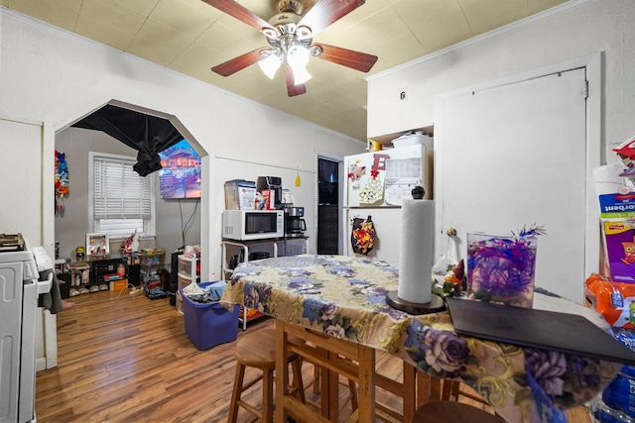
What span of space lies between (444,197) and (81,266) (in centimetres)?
478

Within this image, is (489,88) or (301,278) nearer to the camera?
(301,278)

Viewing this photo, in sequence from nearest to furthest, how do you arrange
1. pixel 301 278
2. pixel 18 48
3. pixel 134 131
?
pixel 301 278
pixel 18 48
pixel 134 131

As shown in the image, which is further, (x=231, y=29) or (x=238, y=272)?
(x=231, y=29)

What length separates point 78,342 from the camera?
7.82 ft

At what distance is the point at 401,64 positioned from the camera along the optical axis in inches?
96.3

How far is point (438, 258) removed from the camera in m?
2.19

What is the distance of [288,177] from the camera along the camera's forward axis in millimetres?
3818

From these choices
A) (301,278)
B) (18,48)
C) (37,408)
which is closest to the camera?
(301,278)

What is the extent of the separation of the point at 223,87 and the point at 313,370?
9.95 feet

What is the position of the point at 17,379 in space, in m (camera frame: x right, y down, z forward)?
(-1.45, 0.81, 1.25)

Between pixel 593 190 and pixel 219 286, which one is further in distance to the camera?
pixel 219 286

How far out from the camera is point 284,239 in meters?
3.15

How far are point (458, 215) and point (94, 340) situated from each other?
3.46 m

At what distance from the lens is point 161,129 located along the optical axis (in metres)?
3.24

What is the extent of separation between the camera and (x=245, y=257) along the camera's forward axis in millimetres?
2693

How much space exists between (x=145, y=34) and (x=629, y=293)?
3387 mm

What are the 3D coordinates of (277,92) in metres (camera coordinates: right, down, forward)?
(-0.48, -1.41, 3.08)

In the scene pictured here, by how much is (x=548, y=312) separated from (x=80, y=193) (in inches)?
215

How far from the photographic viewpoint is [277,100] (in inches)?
130

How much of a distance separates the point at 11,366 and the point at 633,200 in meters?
3.12

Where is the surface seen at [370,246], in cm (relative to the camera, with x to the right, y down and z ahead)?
(50, 33, 244)

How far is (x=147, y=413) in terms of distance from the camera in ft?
5.16
